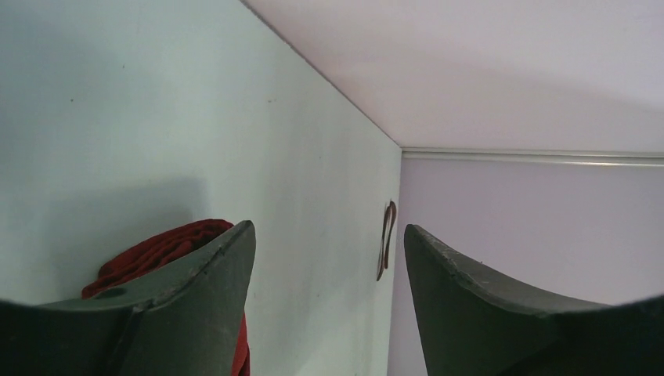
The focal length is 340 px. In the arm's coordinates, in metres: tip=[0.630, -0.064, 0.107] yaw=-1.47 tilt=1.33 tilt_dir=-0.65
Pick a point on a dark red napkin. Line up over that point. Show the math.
Dark red napkin: at (169, 246)
Going straight down, the gripper lands at: (189, 219)
Error right in the image ≈ -0.017 m
Error up in the image ≈ -0.010 m
Image right, in the arm's axes = (cos(yaw), sin(yaw)) = (cos(-1.47), sin(-1.47)) = (0.101, -0.995)
Image up, in the arm's axes = (-sin(yaw), cos(yaw)) = (0.995, 0.101)
Move = error right * image right + error up * image up = -0.017 * (0.101, -0.995) + (-0.010) * (0.995, 0.101) = (-0.012, 0.016) m
Target = tip + move = (0.630, -0.064) + (-0.012, 0.016) = (0.618, -0.048) m
Distance to move = sqrt((-0.012)^2 + 0.016^2) = 0.02000 m
Lined up before the move (within 0.02 m)? 0.02000 >= 0.02, so no
